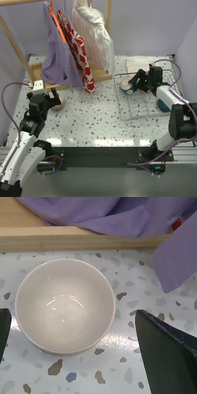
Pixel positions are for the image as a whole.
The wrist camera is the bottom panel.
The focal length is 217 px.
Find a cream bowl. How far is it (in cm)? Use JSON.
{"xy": [65, 304], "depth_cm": 30.3}
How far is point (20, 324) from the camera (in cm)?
23.3
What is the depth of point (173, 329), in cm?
10.5
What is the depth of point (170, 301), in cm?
36.6
